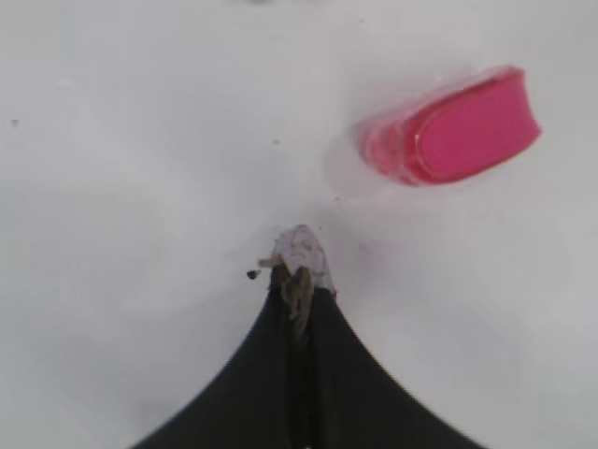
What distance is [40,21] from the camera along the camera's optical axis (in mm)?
120

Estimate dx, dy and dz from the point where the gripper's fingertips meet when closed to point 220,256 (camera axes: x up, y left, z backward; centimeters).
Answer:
(1.1, 2.3, -1.4)

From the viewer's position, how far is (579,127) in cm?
13.8

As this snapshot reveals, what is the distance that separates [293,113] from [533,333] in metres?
0.103

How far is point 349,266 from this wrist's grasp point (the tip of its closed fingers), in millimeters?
25

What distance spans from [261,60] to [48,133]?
2.40 inches

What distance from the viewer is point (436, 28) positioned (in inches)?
5.12

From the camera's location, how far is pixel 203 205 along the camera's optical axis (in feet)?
0.433

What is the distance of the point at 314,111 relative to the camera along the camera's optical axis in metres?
0.131

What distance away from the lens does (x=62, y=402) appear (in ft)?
0.451

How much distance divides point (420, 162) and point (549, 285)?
7.8 centimetres

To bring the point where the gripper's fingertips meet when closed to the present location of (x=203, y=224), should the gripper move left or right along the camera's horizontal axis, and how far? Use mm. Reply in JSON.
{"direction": "left", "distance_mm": 27}

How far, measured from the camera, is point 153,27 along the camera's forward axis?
0.123 metres

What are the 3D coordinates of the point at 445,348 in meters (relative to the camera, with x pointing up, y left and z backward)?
(-0.044, -0.046, -0.146)

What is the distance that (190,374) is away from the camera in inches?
5.50

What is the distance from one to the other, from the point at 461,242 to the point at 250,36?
0.086 m

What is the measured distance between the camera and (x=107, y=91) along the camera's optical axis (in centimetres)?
12.5

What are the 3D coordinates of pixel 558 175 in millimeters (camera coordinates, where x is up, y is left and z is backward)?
(10, -78, -140)

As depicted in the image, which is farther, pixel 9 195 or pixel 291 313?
pixel 9 195

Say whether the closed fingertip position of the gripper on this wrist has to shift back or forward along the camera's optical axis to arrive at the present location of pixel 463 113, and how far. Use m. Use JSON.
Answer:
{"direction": "back", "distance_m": 0.023}

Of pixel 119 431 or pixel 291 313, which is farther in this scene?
pixel 119 431

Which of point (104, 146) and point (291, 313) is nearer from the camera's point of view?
point (291, 313)

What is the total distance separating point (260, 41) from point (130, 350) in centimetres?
9.7

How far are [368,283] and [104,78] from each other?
3.74 inches

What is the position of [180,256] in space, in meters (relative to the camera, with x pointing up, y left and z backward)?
(-0.014, 0.035, -0.134)
